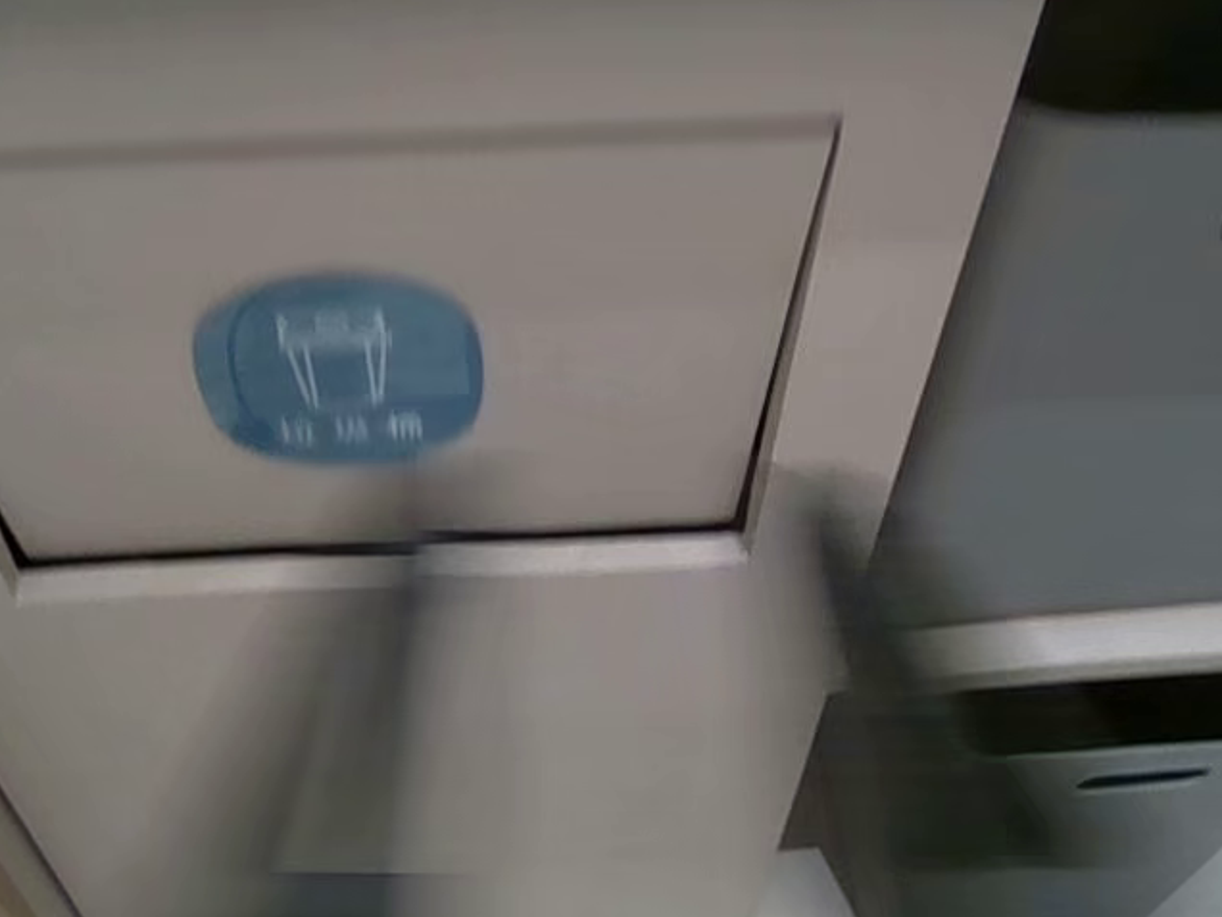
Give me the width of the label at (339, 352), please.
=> 9.8 cm
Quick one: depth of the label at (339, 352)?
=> 42.5 cm
